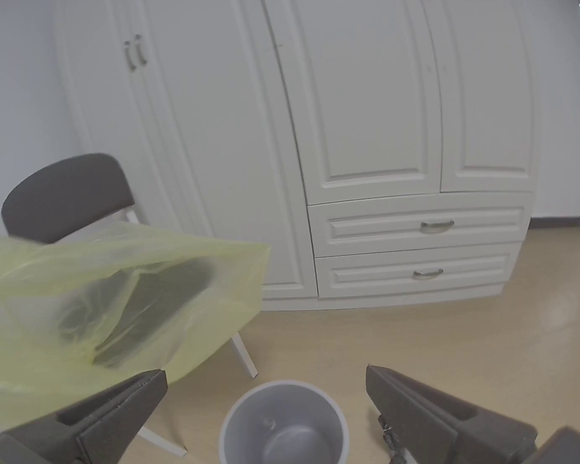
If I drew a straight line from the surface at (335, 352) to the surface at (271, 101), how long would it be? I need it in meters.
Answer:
0.777 meters
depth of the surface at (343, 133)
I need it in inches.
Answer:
21.8 inches
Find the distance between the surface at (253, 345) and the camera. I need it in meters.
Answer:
0.731 meters
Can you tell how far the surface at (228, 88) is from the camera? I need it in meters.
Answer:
0.525 meters
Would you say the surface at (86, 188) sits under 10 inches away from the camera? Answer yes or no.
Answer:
no
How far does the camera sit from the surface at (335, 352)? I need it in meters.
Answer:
0.660 meters
